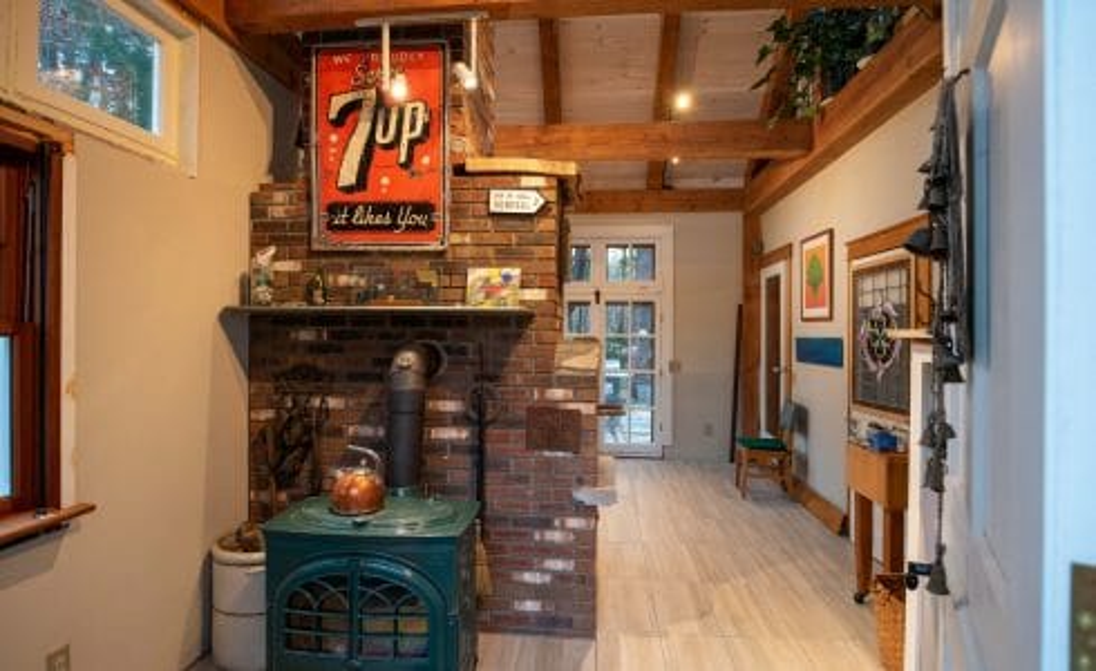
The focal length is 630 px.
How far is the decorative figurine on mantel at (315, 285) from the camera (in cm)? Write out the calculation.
Edge pixels: (317, 269), (319, 305)
Real span ≈ 16.6 cm
Apparent span = √((319 − 317)² + (305 − 269)²) = 36 px
Distance = focal length × real span ÷ apparent span = 630 × 16.6 ÷ 36 = 290.5 cm
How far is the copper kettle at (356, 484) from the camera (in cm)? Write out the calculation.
Edge pixels: (354, 444), (354, 516)
Real span ≈ 27.0 cm
Apparent span = 516 − 444 = 72 px
Distance = focal length × real span ÷ apparent span = 630 × 27.0 ÷ 72 = 236.2 cm
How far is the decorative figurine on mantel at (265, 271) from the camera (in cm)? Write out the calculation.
Edge pixels: (267, 245), (263, 305)
Real span ≈ 27.7 cm
Apparent span = √((267 − 263)² + (305 − 245)²) = 60 px
Distance = focal length × real span ÷ apparent span = 630 × 27.7 ÷ 60 = 290.9 cm
